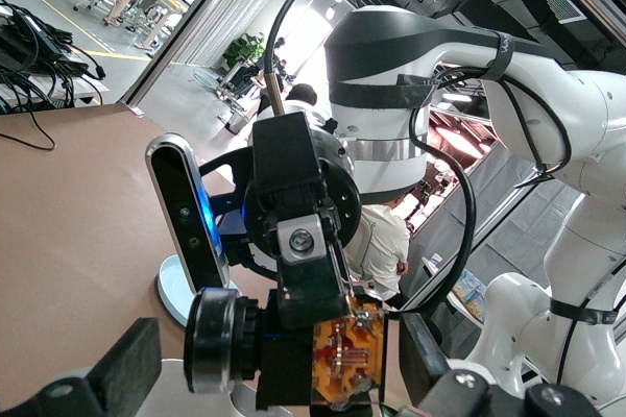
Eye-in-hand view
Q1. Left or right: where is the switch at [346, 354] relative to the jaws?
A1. right

